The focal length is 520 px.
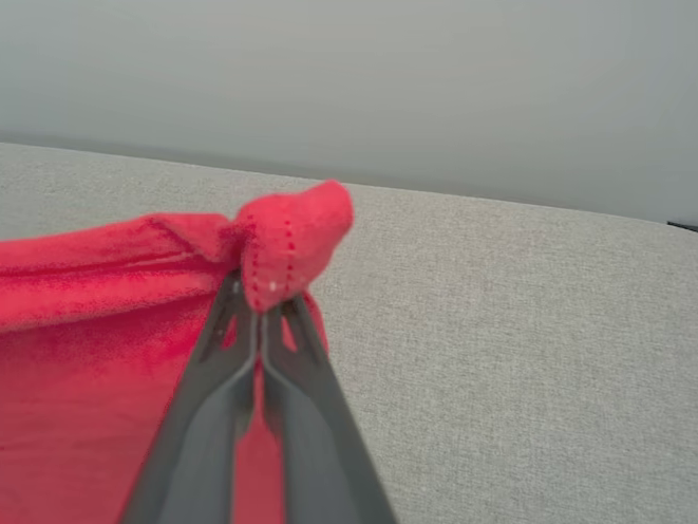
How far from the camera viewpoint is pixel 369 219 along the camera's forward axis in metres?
0.437

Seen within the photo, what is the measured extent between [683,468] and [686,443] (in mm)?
17

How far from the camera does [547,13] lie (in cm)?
47.4

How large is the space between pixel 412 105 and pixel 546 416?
351mm

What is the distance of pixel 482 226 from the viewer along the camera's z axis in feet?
1.457

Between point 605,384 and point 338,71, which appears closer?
point 605,384

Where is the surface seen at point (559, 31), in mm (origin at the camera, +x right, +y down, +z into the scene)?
(181, -203, 485)

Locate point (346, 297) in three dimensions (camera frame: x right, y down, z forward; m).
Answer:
(-0.003, 0.025, 0.382)

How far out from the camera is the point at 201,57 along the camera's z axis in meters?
0.570

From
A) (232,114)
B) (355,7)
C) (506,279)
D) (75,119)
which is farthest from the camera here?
(75,119)

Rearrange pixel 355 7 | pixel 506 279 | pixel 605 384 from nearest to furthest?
pixel 605 384 < pixel 506 279 < pixel 355 7

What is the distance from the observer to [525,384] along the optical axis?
359mm

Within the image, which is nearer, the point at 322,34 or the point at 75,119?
the point at 322,34

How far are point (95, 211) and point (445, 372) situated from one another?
0.304 metres

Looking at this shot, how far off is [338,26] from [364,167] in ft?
0.632

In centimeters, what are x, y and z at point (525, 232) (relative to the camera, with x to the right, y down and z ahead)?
(13.5, -2.4, 44.4)

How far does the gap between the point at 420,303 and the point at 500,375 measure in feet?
0.220

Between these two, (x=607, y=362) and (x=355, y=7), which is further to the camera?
(x=355, y=7)

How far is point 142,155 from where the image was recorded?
2.435ft

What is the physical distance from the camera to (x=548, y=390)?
359 mm

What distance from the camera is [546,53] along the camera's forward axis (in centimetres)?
50.4

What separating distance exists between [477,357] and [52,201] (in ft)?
1.198

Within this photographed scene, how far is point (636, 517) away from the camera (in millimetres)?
322
